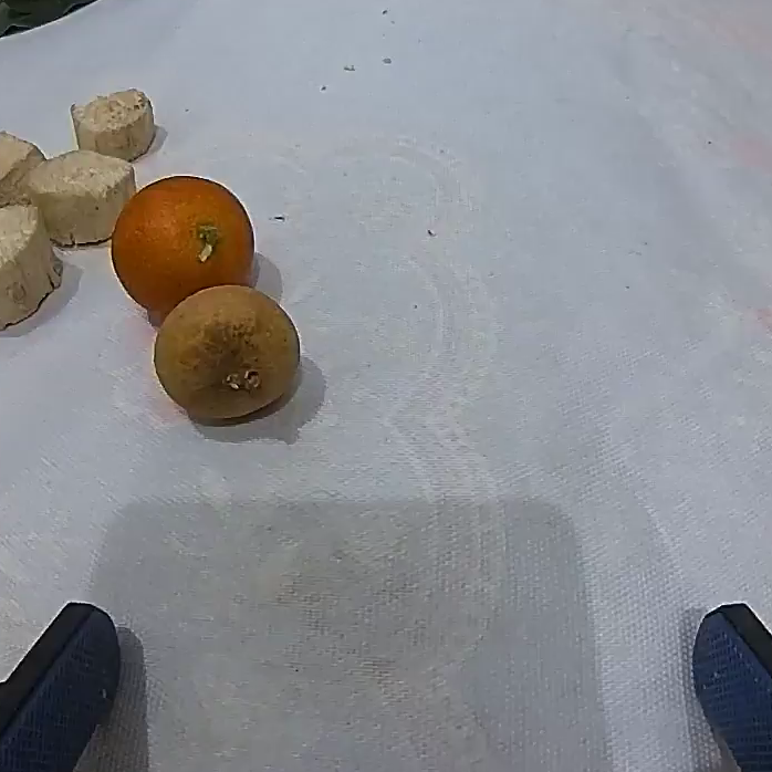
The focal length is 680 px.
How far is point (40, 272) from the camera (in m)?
0.155
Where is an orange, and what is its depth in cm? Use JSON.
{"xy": [184, 237], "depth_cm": 13.5}
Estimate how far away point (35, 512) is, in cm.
12.7
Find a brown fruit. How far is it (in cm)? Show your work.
Pixel: (227, 347)
Edge pixels: (165, 389), (286, 316)
Size in pixels = sqrt((286 - 165)^2 + (389 - 316)^2) = 141 px
Actual size: about 2.8 cm
Distance from the camera = focal length * actual size / size in pixels = 680 * 2.8 / 141 = 13.5 cm
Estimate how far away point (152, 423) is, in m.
0.139
